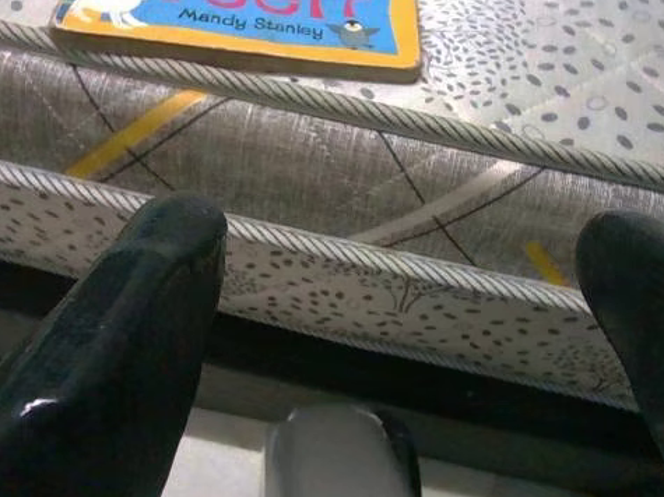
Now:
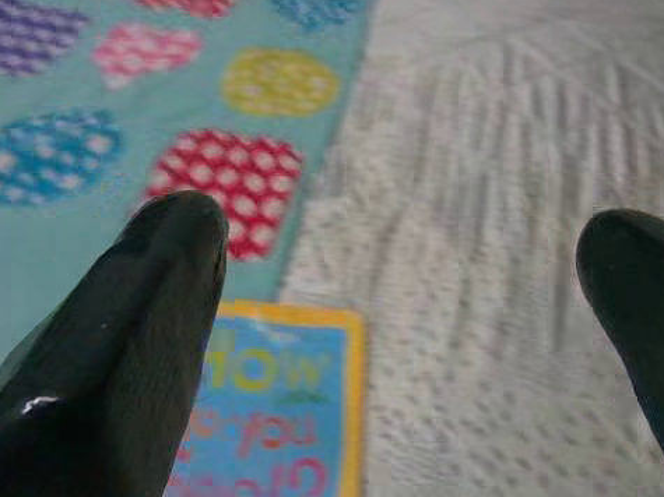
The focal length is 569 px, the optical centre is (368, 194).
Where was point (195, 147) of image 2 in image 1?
out of view
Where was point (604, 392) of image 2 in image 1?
out of view
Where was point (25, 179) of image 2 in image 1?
out of view
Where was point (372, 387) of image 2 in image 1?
out of view
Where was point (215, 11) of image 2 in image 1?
out of view
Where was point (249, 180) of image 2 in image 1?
out of view
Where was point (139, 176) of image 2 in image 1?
out of view
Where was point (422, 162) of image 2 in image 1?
out of view
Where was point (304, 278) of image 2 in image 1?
out of view
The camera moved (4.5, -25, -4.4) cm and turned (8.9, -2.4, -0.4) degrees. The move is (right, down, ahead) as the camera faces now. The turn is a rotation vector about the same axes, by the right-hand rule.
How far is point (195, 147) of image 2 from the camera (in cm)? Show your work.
Match in image 1: out of view, so can't triangulate
Estimated depth ~ 57.0 cm
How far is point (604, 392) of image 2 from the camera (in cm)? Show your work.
Match in image 1: out of view, so can't triangulate
Estimated depth ~ 42.2 cm
